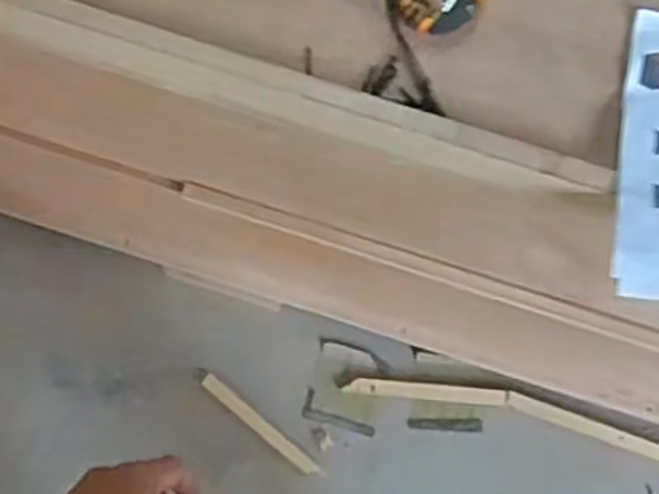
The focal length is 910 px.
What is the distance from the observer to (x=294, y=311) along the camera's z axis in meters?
1.41

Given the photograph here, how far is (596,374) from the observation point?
131.2cm

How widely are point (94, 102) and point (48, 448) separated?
1.705 ft

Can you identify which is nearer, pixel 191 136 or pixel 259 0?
pixel 259 0

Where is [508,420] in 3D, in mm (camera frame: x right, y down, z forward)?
(274, 266, 1368)

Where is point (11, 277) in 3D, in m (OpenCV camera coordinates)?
(-0.494, 0.048, 1.440)

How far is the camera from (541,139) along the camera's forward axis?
65.9cm

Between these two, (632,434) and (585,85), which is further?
(632,434)

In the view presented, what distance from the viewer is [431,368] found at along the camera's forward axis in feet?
4.59

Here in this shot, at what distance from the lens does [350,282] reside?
1.40 meters

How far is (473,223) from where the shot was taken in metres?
1.14

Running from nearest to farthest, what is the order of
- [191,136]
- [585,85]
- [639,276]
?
[639,276]
[585,85]
[191,136]

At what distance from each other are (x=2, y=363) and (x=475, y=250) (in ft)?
2.49

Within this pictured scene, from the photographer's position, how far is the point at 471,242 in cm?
114.1

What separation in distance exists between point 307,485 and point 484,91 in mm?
860

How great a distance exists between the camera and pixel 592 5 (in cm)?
65.7

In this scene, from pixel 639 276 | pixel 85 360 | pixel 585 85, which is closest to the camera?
pixel 639 276

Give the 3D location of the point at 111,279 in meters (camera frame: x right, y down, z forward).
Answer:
(-0.335, 0.050, 1.417)

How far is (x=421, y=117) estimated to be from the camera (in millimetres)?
642

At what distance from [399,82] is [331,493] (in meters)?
0.86

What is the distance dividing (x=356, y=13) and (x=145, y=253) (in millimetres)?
824

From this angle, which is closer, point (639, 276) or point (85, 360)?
point (639, 276)

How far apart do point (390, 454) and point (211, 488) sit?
0.896ft
